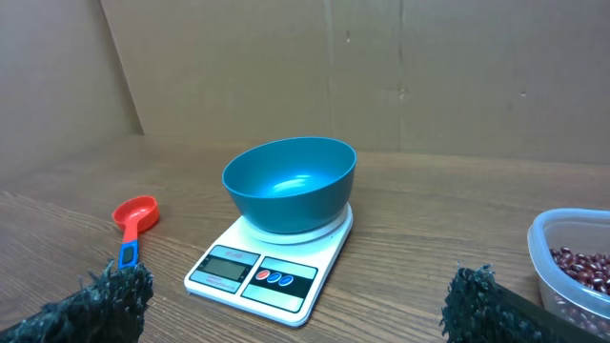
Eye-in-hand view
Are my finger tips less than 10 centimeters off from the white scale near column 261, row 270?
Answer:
No
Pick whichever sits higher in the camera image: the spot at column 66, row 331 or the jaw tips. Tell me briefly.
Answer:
The jaw tips are higher in the camera image.
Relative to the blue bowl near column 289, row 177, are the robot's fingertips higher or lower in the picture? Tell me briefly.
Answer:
The robot's fingertips are lower in the picture.
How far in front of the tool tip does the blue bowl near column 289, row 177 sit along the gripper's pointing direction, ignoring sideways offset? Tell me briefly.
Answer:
Approximately 34.9 centimeters.
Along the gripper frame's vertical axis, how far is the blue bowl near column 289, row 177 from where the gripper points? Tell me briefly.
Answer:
It's 13.3 centimeters down in the gripper's frame.
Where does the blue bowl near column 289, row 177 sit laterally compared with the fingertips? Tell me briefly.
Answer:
2.2 centimeters to the left.
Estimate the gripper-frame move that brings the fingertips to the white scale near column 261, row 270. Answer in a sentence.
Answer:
It's 4.6 centimeters to the left, 17.2 centimeters down and 19.4 centimeters forward.
